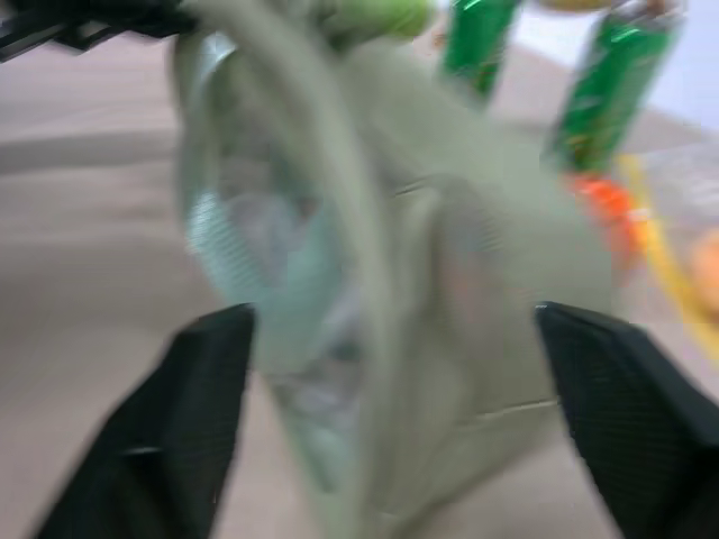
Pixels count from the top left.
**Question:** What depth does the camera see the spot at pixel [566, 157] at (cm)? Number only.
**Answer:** 38.4

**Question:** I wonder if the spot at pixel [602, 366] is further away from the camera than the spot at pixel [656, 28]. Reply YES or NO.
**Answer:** NO.

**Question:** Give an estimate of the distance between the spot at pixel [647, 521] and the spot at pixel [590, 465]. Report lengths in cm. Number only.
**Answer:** 1.4

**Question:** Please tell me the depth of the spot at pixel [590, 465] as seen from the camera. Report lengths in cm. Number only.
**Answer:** 8.0

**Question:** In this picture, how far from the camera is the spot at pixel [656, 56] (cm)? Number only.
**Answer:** 32.3

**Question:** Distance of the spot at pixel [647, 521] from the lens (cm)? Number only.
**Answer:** 6.7

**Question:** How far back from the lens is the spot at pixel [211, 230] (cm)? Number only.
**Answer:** 16.7

